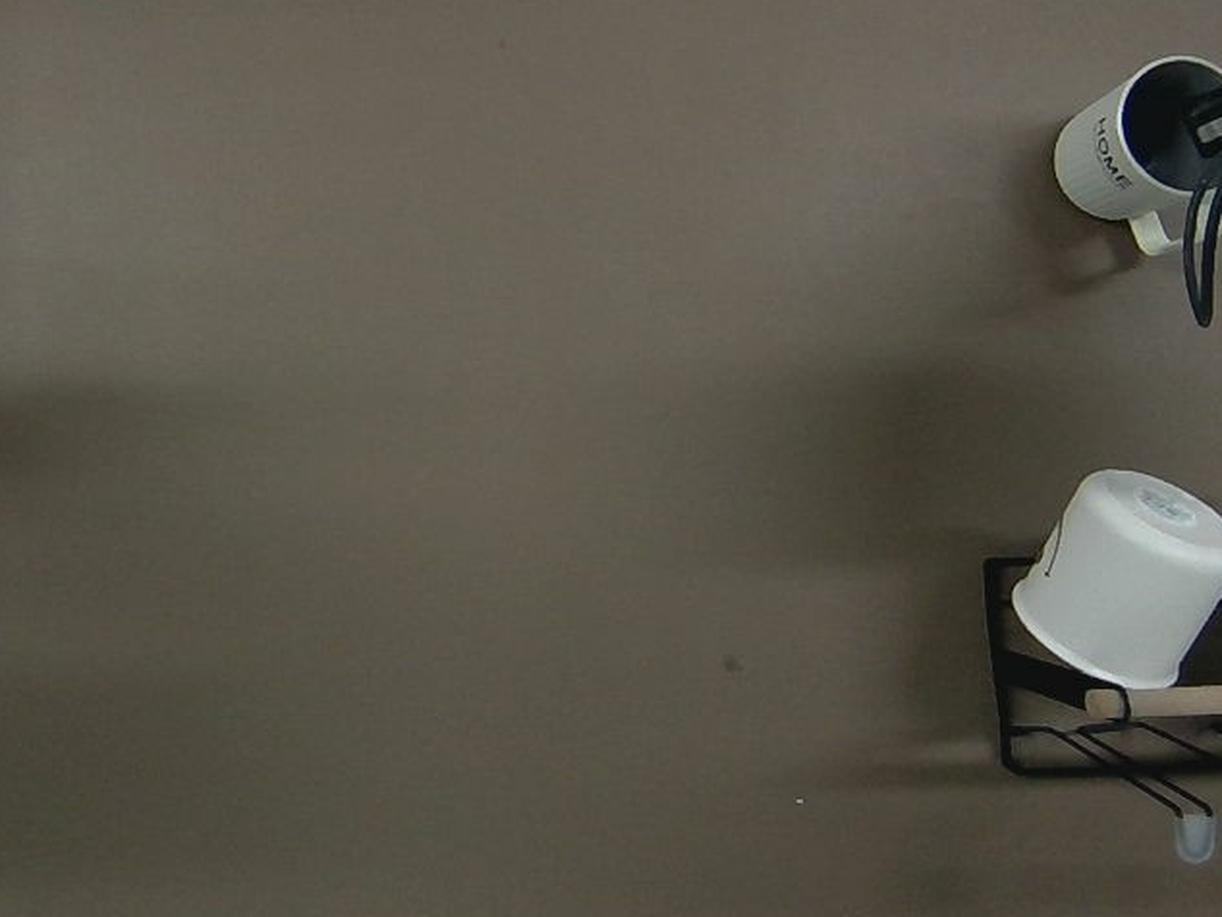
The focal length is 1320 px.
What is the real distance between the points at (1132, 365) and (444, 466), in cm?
44.6
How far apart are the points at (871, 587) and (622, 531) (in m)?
0.161
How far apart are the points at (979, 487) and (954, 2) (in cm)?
32.0
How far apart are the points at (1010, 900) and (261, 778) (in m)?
0.470
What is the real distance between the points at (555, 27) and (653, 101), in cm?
8.2
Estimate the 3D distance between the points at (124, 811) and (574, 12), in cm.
58.7
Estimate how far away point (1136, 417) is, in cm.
84.9
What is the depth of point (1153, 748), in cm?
82.2
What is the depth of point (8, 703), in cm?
83.1
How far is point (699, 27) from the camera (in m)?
0.880
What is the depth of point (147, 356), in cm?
85.3
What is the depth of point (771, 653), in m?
0.837
